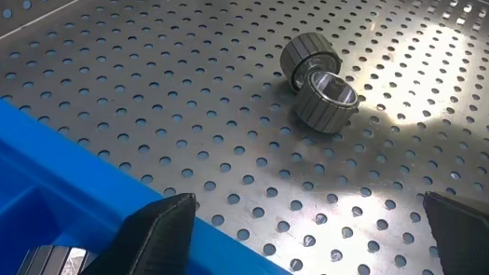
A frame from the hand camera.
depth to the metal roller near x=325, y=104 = 211 mm.
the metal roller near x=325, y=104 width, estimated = 34 mm.
